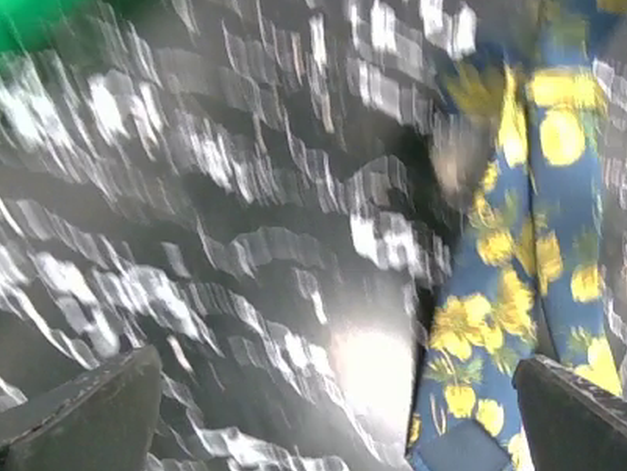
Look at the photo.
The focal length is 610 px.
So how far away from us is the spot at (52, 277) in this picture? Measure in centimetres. 37.7 cm.
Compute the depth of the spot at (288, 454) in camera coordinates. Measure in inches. 13.9 in.
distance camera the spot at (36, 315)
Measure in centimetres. 37.0 cm.
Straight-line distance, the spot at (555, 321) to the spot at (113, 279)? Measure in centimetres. 26.4 cm.
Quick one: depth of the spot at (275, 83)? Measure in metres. 0.425 m.
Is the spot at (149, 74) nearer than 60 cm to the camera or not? Yes.
